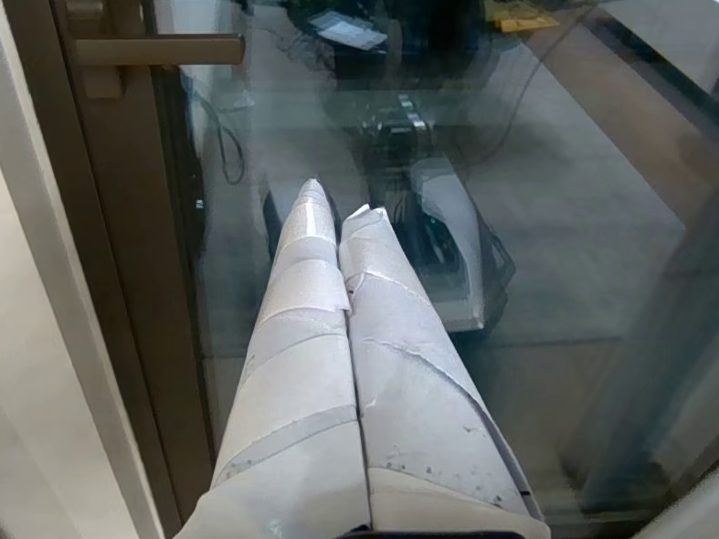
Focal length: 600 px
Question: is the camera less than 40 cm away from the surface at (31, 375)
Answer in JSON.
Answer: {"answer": false}

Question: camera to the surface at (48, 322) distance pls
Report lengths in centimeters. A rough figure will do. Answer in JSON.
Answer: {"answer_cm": 46}

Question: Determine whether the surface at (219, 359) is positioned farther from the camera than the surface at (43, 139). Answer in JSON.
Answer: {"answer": true}

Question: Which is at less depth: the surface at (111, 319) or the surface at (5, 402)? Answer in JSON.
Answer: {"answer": "surface at (5, 402)"}

